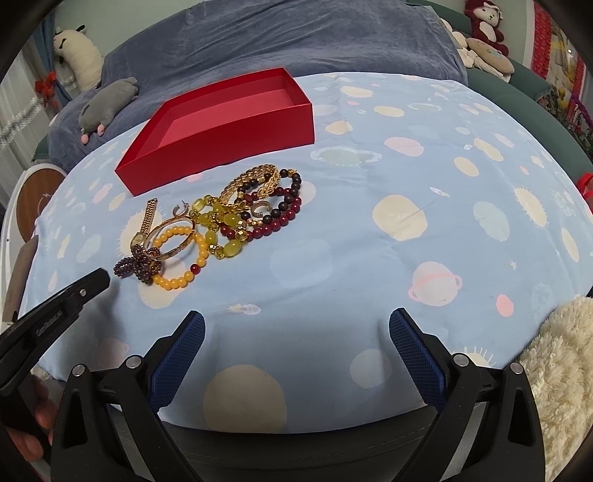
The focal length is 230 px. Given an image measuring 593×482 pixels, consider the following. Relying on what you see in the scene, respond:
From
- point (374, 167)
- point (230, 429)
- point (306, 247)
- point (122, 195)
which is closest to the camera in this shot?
point (230, 429)

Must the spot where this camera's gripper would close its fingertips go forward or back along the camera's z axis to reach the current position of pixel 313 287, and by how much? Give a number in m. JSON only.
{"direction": "forward", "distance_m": 0.021}

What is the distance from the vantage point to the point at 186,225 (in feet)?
0.647

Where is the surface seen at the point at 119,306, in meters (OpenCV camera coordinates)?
(-0.159, 0.051, 0.156)

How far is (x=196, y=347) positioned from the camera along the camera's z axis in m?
0.102

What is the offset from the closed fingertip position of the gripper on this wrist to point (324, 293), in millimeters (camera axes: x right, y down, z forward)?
(16, -8, 17)

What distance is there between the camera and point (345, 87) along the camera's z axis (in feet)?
1.141

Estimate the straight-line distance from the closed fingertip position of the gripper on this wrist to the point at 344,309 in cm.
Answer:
3.0

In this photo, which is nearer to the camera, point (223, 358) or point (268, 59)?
point (223, 358)

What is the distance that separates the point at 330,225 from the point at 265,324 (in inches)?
3.45

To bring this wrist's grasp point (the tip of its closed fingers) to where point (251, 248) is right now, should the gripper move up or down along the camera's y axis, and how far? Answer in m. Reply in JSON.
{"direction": "up", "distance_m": 0.038}

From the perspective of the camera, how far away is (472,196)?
176mm

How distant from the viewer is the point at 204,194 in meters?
0.216

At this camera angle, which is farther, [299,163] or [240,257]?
[299,163]

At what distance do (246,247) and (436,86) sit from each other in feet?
1.880

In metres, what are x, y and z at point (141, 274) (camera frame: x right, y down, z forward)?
(-0.134, 0.021, 0.163)

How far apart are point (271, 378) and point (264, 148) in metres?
0.218

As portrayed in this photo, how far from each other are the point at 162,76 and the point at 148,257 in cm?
142.1

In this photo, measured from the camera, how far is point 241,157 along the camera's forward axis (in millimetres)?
236

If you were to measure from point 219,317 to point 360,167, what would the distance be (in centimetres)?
18.2

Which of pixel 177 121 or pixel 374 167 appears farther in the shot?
pixel 177 121

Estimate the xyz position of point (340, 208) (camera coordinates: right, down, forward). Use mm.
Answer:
(35, -33, 183)

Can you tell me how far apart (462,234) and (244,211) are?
18.3 centimetres

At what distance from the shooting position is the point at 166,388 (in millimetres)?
65

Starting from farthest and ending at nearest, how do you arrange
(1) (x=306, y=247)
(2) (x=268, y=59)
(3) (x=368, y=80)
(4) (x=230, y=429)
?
1. (2) (x=268, y=59)
2. (3) (x=368, y=80)
3. (1) (x=306, y=247)
4. (4) (x=230, y=429)

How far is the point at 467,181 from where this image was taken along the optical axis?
188mm

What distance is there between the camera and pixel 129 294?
0.529 ft
